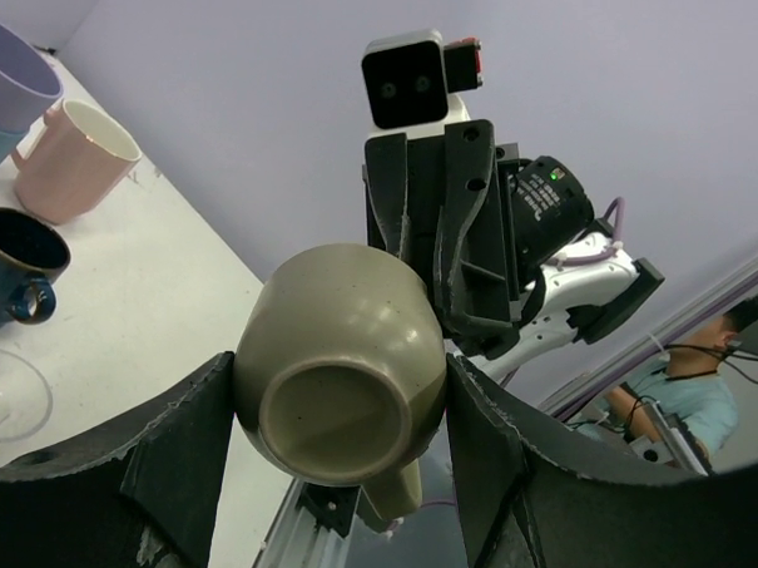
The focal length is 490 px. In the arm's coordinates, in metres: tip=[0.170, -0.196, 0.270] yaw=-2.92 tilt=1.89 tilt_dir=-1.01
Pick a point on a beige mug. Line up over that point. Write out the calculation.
Beige mug: pixel (341, 357)
Where the gripper would land: (338, 385)
Gap right in the picture ≈ -0.015 m
Gap up in the picture ≈ -0.027 m, after correcting for the viewing angle (in raw pixels, the point is above the landing spot)
Picture right, in the arm's axes = (cos(yaw), sin(yaw)) = (cos(-2.92), sin(-2.92)) = (-0.976, -0.220)
Picture up, in the arm's axes = (-sin(yaw), cos(yaw)) = (0.220, -0.976)
Move = gap right × picture right + gap up × picture up = -0.015 × (-0.976, -0.220) + (-0.027) × (0.220, -0.976) = (0.009, 0.030) m
New position = tip + move = (0.170, -0.196) + (0.009, 0.030) = (0.179, -0.166) m
Distance to move = √(0.009² + 0.030²) = 0.031 m
Lined up already (within 0.02 m)? 0.031 ≥ 0.02, so no
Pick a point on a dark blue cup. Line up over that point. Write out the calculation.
Dark blue cup: pixel (8, 237)
Where the gripper would land: (338, 385)
Gap right in the picture ≈ -0.172 m
Gap up in the picture ≈ 0.236 m
Picture right, in the arm's axes = (cos(yaw), sin(yaw)) = (cos(-2.92), sin(-2.92)) = (-0.976, -0.220)
Picture up, in the arm's axes = (-sin(yaw), cos(yaw)) = (0.220, -0.976)
Move = gap right × picture right + gap up × picture up = -0.172 × (-0.976, -0.220) + 0.236 × (0.220, -0.976) = (0.220, -0.192) m
New position = tip + move = (0.170, -0.196) + (0.220, -0.192) = (0.390, -0.388) m
Distance to move = √(0.220² + (-0.192)²) = 0.292 m
Lined up already (within 0.02 m)? 0.292 ≥ 0.02, so no
